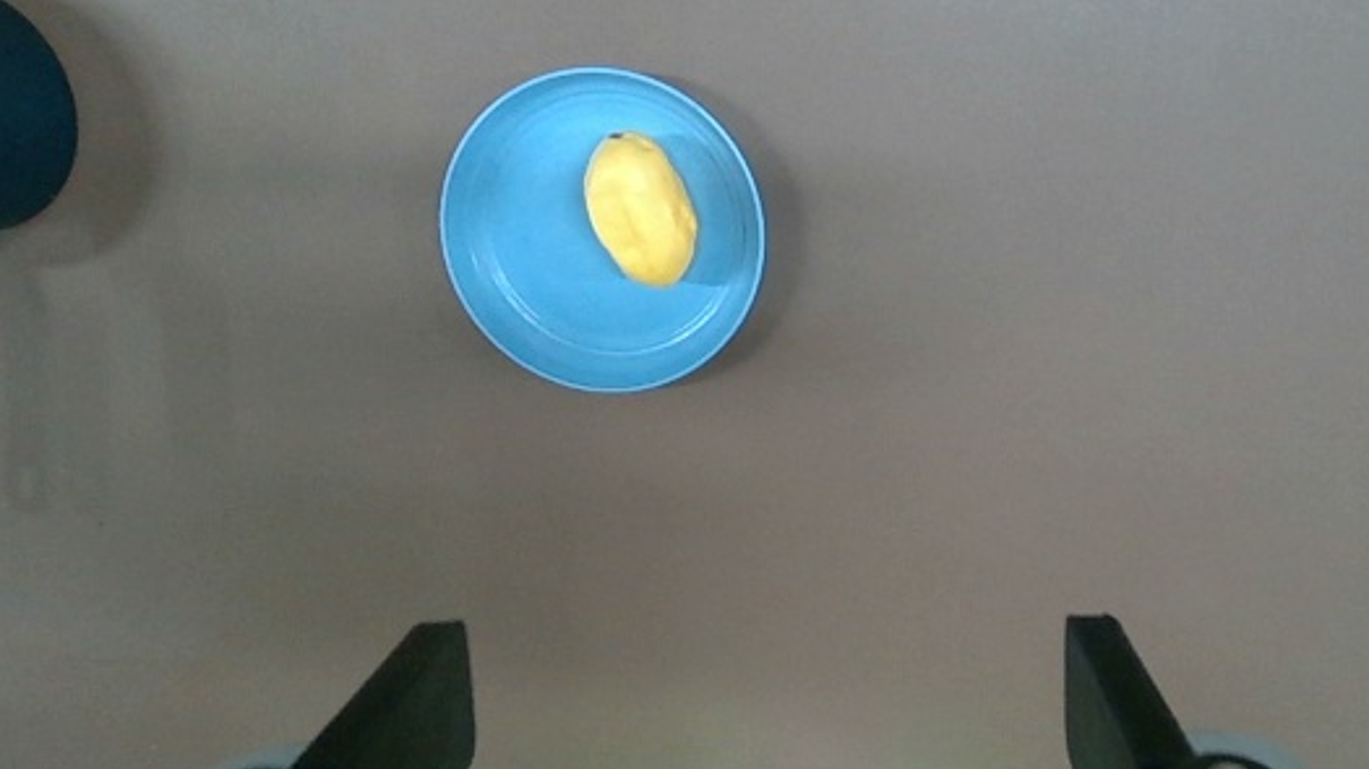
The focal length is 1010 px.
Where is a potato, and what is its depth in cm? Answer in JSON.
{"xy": [640, 209], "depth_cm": 55.1}
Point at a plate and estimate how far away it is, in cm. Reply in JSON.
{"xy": [530, 277], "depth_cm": 62.9}
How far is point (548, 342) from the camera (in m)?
0.633
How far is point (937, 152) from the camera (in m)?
0.599
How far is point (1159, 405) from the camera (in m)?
0.621
